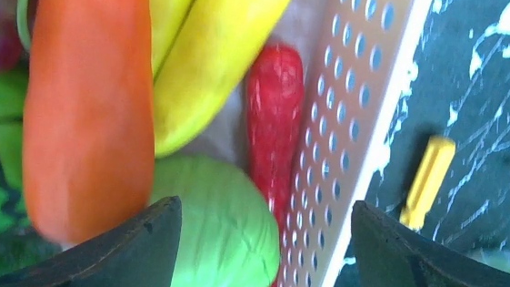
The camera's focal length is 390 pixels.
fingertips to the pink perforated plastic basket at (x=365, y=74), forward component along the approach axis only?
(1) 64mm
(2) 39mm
(2) 39mm
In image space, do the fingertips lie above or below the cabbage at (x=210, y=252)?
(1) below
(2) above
(2) above
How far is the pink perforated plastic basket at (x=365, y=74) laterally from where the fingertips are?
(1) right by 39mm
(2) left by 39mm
(1) right by 39mm
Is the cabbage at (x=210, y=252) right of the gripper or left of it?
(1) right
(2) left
(2) left
